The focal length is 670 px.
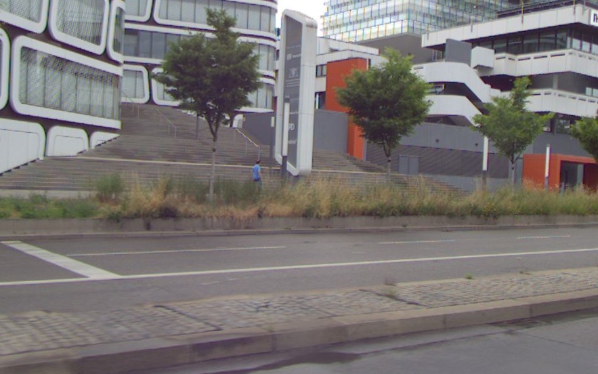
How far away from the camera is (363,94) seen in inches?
1006

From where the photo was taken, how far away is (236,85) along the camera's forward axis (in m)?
21.3

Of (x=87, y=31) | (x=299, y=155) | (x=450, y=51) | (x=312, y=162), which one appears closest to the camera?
(x=87, y=31)

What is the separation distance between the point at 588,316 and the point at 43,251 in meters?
9.63

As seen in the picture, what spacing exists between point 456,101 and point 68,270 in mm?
56650

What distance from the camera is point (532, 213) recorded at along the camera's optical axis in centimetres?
2924

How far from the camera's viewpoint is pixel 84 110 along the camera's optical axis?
109 feet

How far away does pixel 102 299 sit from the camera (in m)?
8.05

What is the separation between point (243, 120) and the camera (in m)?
55.3

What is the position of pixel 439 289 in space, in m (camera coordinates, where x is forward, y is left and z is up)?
(8.61, -1.76, -1.24)

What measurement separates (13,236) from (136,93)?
149 ft

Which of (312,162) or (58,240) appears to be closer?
(58,240)

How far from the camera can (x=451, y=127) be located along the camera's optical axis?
59.1 metres

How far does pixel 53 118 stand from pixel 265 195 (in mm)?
14713

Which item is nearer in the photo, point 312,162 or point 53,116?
point 53,116

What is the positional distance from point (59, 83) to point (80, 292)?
24.9 m

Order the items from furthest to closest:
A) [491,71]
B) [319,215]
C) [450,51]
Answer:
[491,71] > [450,51] > [319,215]

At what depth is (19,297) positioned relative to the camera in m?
7.82

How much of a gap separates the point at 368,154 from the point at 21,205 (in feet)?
125

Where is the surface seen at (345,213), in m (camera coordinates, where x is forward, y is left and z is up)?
(22.60, -1.53, -0.84)

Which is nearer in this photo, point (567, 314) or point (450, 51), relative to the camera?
point (567, 314)

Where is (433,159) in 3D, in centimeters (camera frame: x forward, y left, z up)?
(5785, -1130, 226)

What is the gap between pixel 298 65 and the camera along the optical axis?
35931 mm
